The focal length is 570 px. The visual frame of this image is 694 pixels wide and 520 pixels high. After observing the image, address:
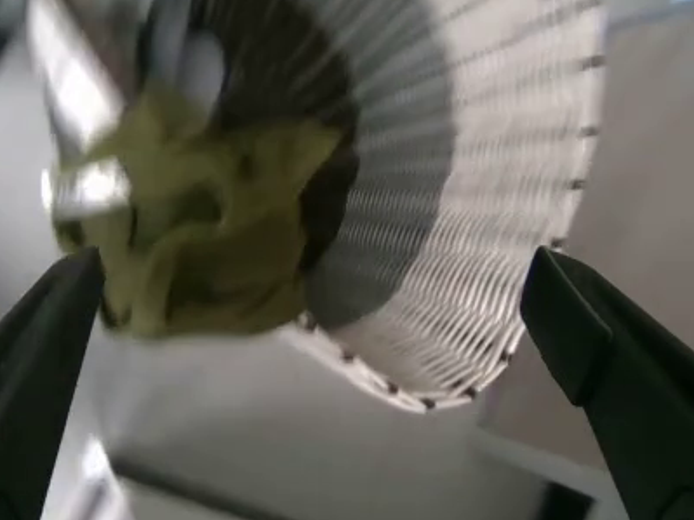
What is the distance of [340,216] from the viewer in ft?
2.13

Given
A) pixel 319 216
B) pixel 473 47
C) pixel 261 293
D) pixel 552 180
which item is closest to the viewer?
pixel 261 293

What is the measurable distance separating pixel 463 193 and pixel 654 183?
571mm

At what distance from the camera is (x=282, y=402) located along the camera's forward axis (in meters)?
0.80

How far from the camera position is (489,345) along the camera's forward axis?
0.42 metres

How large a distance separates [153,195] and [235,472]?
0.63 metres

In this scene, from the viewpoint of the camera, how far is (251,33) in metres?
0.68

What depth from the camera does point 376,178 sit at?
61.9 centimetres

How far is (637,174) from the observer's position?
0.96 m

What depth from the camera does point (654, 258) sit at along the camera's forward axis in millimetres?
888

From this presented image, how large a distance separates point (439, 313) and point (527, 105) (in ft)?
0.57

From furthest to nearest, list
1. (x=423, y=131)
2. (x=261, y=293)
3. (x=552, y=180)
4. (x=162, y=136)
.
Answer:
(x=423, y=131)
(x=552, y=180)
(x=261, y=293)
(x=162, y=136)

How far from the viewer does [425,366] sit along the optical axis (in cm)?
42.2

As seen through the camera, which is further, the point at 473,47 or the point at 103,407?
the point at 103,407

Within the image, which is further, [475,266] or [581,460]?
[581,460]

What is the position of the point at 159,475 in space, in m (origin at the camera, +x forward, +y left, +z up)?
(0.718, 0.251, -0.289)

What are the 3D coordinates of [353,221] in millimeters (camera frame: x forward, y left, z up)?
(628, -5, 42)

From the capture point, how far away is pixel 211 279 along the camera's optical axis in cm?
26.6

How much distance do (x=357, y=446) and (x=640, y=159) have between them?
2.110ft

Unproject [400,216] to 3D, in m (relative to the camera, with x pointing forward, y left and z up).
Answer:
(0.569, -0.051, 0.042)

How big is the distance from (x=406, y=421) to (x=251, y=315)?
2.229 feet

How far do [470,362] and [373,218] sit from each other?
0.754ft
